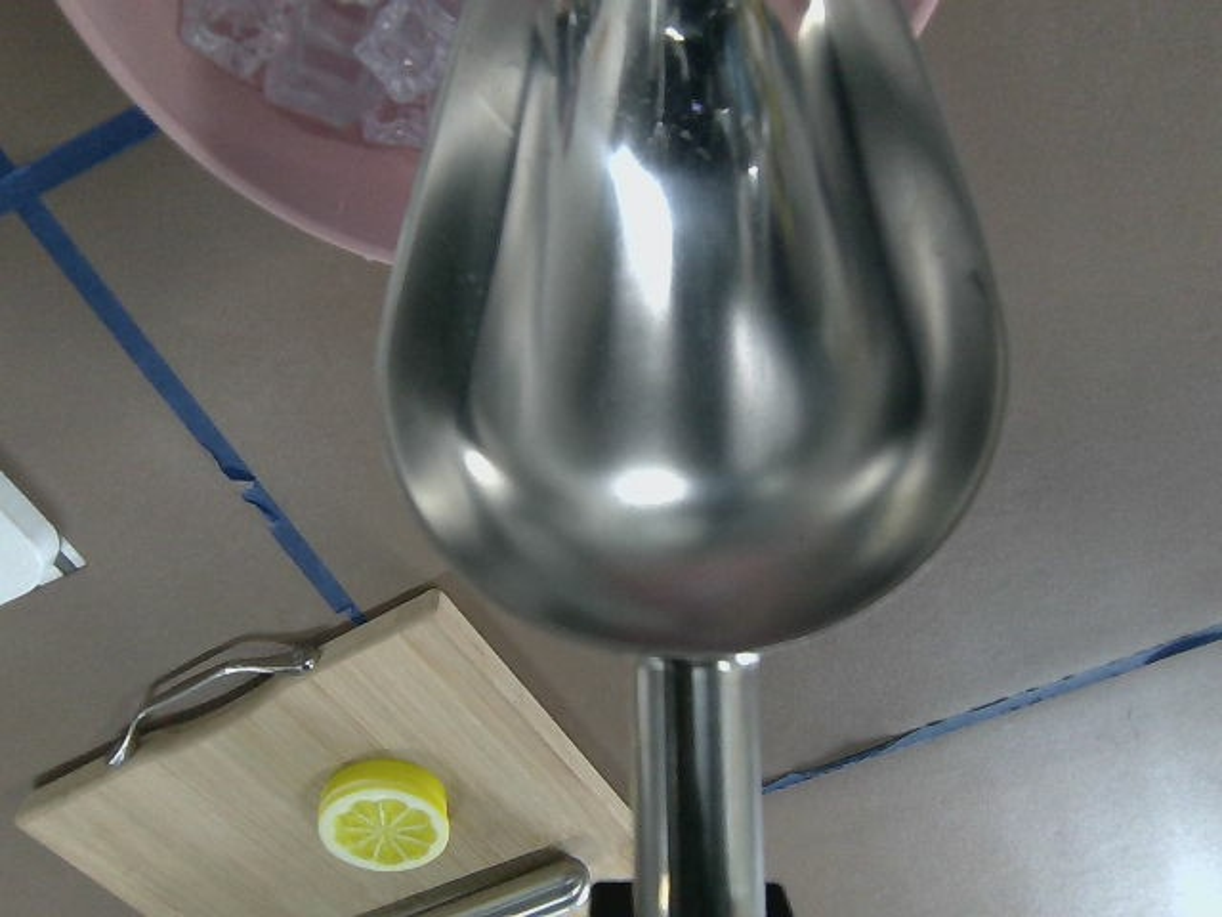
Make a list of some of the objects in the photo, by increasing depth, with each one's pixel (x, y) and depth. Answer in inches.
- pink bowl: [346, 193], 8.6 in
- clear ice cube: [407, 44], 9.0 in
- clear ice cube: [319, 75], 9.0 in
- clear ice cube: [386, 123], 9.4 in
- white plastic object: [33, 553], 13.7 in
- yellow lemon half: [386, 814], 15.8 in
- wooden cutting board: [210, 816], 16.5 in

